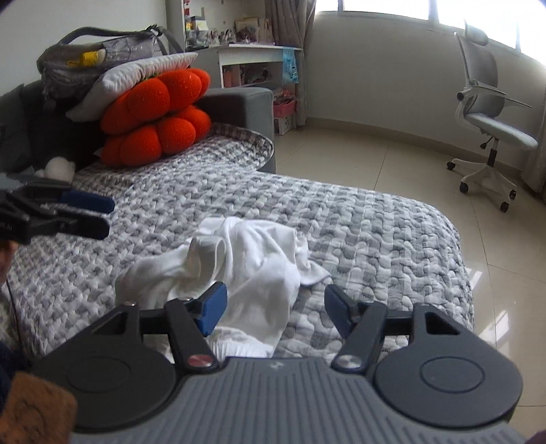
**How far back from the lens is the white pillow at x=137, y=75?
A) 55.5 cm B) 30.8 cm C) 100.2 cm D) 180.7 cm**
A)

**How far away from the viewer does the orange flower cushion at x=157, y=116 sit?
A) 129.4 cm B) 28.8 cm C) 61.1 cm**
C)

**Which sits closer to the camera, the surface at x=206, y=118 or the garment at x=239, y=263, in this frame?
A) the surface at x=206, y=118 B) the garment at x=239, y=263**
B)

**The white pillow at x=137, y=75 from the garment at x=239, y=263, distance?
A) 66.7 cm B) 37.6 cm**
A)

**In terms of depth, which comes first from the camera: the grey bag at x=102, y=51 or the surface at x=356, y=131?
A) the grey bag at x=102, y=51 B) the surface at x=356, y=131**
A)

